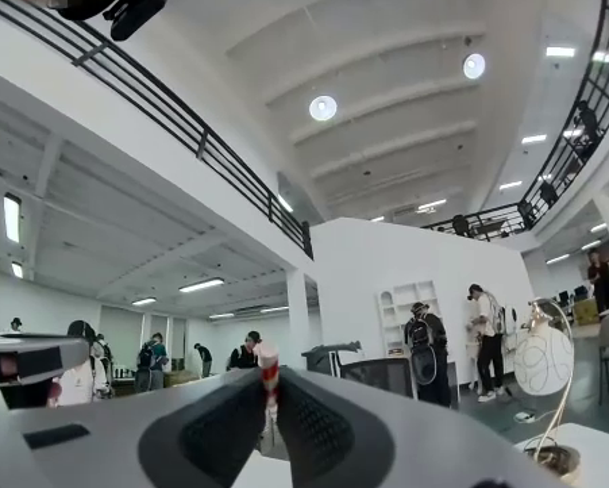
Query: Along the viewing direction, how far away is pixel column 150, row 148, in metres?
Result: 1.324
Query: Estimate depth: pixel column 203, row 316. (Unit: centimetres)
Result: 679.3
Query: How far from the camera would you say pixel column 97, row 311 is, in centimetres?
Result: 398.7
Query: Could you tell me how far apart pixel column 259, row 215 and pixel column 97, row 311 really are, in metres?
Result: 6.032
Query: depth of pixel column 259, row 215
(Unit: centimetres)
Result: 283.0
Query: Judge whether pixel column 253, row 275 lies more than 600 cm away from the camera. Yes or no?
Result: No.
